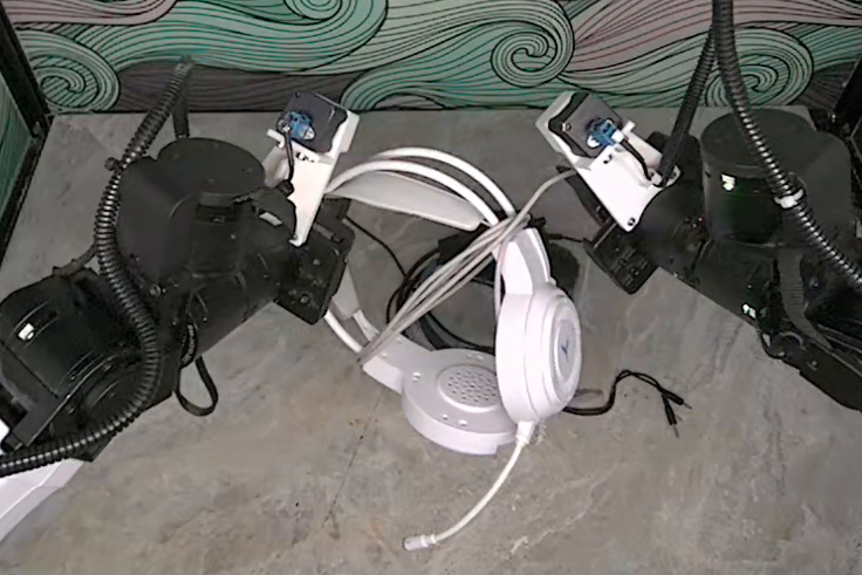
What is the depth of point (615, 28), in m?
1.19
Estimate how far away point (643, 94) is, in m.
1.27
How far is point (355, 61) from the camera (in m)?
1.21
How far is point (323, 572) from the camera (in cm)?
83.3
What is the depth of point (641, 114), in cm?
126.9
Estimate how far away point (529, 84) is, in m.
1.26
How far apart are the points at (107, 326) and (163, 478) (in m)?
0.54
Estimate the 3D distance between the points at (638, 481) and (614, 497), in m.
0.03
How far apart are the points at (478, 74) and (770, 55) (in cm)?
42.2
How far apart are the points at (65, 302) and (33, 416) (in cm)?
5.9
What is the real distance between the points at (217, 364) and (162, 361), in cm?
57.4
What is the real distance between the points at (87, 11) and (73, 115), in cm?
17.7
